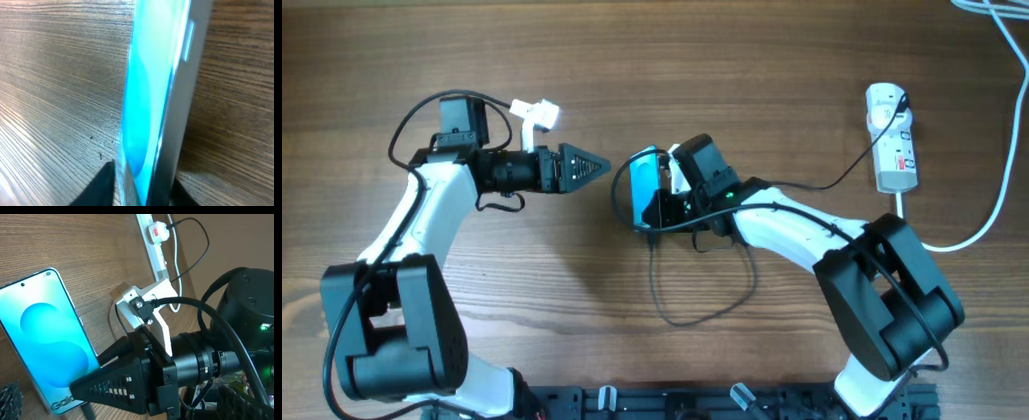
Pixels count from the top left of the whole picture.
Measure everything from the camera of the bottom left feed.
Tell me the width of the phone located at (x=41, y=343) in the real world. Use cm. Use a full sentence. For the phone located at (x=41, y=343), the width is 6.3cm.
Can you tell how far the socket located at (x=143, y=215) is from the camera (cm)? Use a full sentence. From where the picture was taken, the socket located at (x=143, y=215) is about 53.5cm away.
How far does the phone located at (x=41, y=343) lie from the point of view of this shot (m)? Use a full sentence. The z-distance from the camera to the phone located at (x=41, y=343) is 0.198m.
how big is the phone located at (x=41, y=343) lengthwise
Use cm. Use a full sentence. The span of the phone located at (x=41, y=343) along its longest direction is 14.0cm.
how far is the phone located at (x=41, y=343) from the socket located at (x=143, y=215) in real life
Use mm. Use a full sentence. The actual distance between the socket located at (x=143, y=215) and the phone located at (x=41, y=343) is close to 461mm.
